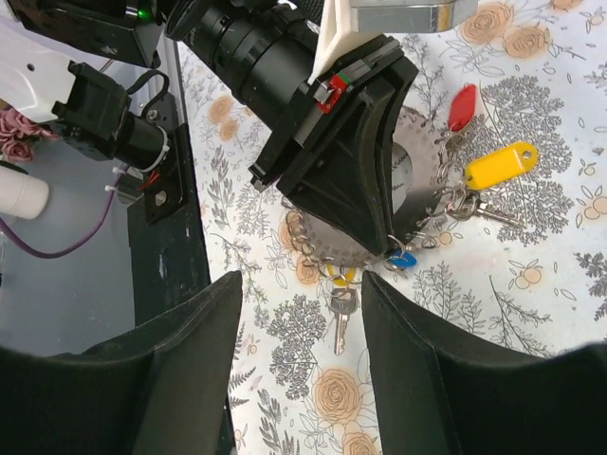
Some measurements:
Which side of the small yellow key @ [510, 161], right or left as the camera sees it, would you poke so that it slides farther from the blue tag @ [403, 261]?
left
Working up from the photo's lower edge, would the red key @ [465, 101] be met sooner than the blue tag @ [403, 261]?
no
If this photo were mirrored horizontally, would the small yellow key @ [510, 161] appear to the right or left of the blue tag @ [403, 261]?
left
